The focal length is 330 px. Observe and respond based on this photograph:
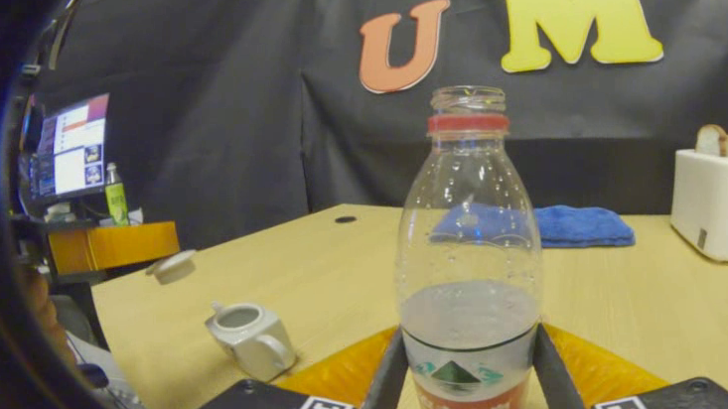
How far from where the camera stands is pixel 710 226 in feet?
0.774

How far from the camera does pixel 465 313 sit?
0.102 meters

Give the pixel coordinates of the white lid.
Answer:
(172,266)

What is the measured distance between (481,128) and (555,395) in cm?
11.4

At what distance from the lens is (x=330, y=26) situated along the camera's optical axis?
3.479ft

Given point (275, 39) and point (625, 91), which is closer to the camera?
point (625, 91)

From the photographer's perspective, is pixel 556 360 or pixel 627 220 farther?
pixel 627 220

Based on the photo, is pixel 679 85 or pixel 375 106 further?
pixel 375 106

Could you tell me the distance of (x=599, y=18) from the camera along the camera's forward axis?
1.358 ft

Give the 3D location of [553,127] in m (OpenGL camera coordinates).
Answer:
(0.387, 0.186, -0.556)

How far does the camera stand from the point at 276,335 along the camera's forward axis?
0.246 m

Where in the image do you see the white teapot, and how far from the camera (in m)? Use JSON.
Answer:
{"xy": [251, 339], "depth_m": 0.222}

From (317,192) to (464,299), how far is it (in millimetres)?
1143

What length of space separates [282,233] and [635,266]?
730 millimetres

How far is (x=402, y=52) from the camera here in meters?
0.815

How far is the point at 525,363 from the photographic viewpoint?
0.357 feet

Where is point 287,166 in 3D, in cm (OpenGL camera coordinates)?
(-30.9, 16.1, -122.4)

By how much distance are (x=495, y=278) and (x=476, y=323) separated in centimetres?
2.1

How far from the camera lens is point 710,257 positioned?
0.239m
